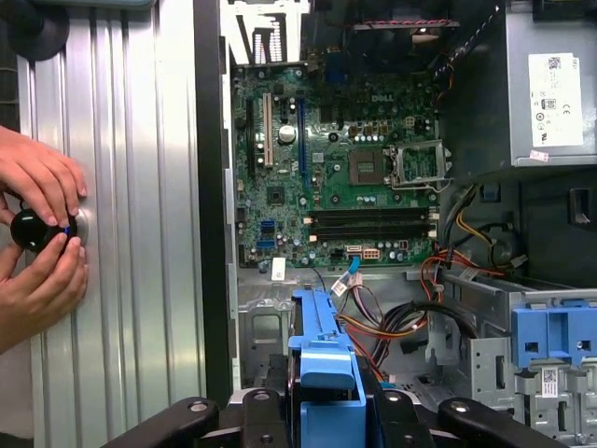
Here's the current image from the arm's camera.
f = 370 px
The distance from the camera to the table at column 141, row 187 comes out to 47 centimeters.
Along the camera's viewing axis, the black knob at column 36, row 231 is 42 centimeters out.
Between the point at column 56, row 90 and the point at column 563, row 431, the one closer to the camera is the point at column 563, row 431.
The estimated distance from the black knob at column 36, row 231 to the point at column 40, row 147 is 10 centimeters.
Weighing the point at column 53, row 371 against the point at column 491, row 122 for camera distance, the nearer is the point at column 491, row 122.
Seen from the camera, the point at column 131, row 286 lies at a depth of 47 centimeters.
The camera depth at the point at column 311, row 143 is 45 centimeters.
